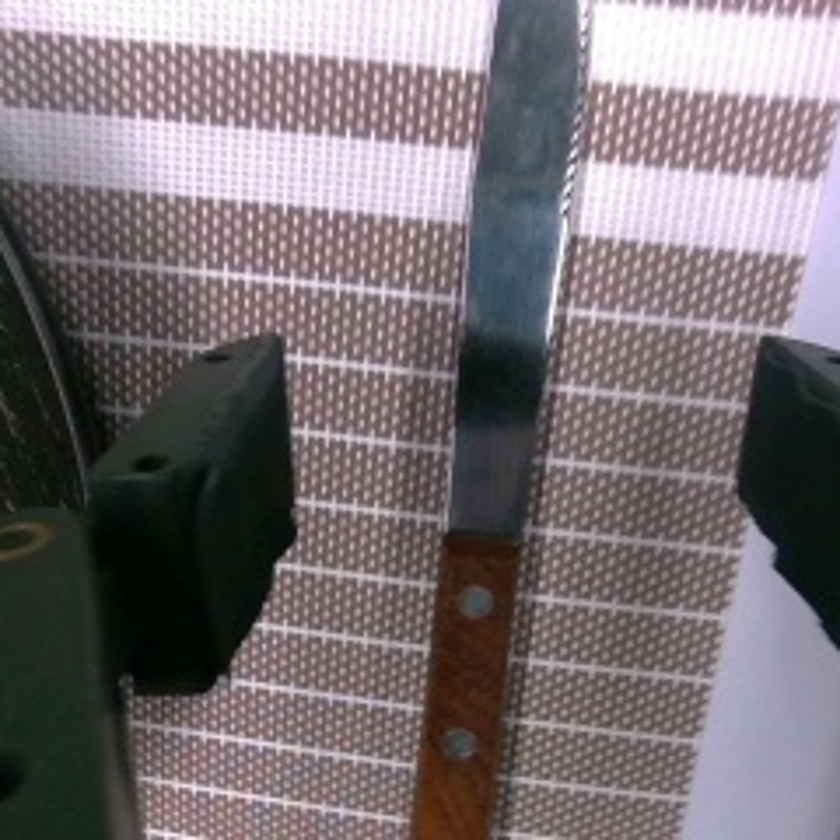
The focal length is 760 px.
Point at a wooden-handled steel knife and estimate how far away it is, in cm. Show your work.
Position in the image: (495, 439)
Edge pixels: (457, 416), (540, 424)
Span in the image = sqrt((540 - 457)**2 + (424 - 416)**2) = 83 px
Physical span ~ 1.4 cm
Distance from the camera = focal length * physical span / span in the image = 760 * 1.4 / 83 = 12.8 cm
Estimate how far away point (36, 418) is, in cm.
11.6
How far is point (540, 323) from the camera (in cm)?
12.0
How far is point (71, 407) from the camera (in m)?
0.111
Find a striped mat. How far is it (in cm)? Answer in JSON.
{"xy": [337, 211], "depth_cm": 12.1}
